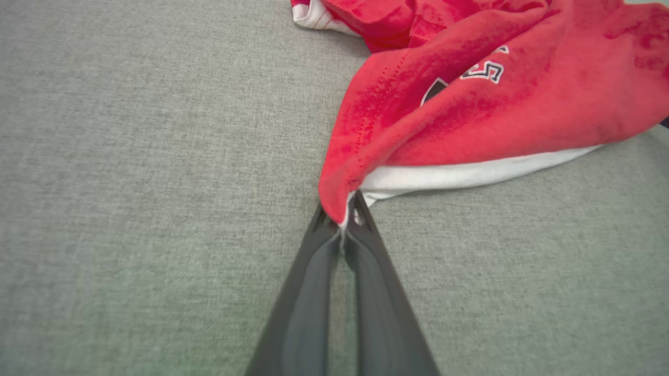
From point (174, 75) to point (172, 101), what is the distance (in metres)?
0.017

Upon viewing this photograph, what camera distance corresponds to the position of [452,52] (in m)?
0.115

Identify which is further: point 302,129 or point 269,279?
point 302,129

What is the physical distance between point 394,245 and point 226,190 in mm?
68

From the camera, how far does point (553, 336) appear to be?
0.093 m

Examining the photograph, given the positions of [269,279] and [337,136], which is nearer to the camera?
[269,279]

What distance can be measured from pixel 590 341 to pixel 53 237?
0.661 feet

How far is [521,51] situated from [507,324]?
4.81 inches

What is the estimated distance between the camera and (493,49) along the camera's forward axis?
11.9 centimetres

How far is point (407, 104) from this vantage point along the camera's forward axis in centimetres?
11.8

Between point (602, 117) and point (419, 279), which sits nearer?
point (419, 279)

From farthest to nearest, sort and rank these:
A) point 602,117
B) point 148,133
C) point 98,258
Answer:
point 602,117, point 148,133, point 98,258

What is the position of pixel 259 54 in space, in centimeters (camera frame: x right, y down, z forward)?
(-4.0, -6.8, 13.7)

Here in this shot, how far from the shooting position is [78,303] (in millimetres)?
72

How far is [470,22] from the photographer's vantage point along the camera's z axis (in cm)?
11.6

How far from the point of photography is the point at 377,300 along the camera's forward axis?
6.1 cm

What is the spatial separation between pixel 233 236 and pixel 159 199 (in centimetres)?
3.0

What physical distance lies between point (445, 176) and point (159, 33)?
16.4cm

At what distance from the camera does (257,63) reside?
0.133 m

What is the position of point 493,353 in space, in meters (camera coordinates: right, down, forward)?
(0.057, 0.062, 0.087)

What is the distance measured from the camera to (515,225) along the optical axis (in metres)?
0.112

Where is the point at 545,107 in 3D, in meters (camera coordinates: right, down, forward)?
(0.107, -0.037, 0.124)

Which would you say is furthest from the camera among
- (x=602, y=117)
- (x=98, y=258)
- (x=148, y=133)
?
(x=602, y=117)
